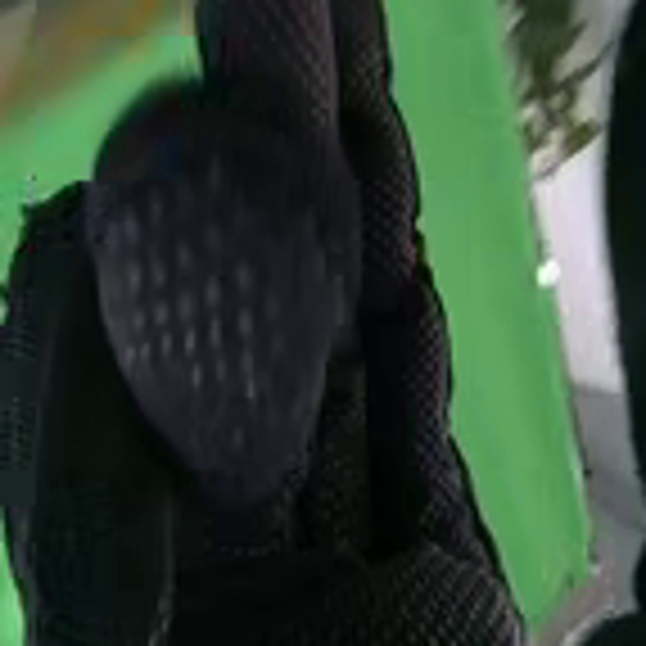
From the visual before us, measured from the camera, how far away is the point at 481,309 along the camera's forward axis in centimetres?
136.5

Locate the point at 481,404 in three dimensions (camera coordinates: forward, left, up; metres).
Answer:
(1.356, -0.391, -0.112)

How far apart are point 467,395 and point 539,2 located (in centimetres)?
201.3

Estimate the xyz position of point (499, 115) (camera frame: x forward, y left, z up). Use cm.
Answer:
(138.0, -45.5, 30.8)

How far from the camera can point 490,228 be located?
1.376m

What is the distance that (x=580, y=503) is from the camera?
146.3cm

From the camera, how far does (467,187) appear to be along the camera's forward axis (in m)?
1.360

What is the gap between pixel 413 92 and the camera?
4.332ft

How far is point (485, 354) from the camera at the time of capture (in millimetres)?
1365

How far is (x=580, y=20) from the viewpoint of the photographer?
2927 mm

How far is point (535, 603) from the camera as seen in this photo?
1.399m

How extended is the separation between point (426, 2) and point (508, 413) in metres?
0.626

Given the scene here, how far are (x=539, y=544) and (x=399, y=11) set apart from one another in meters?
0.844

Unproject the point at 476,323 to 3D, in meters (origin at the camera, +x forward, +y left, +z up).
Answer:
(1.360, -0.384, 0.003)

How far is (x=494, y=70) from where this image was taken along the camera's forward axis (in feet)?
4.513
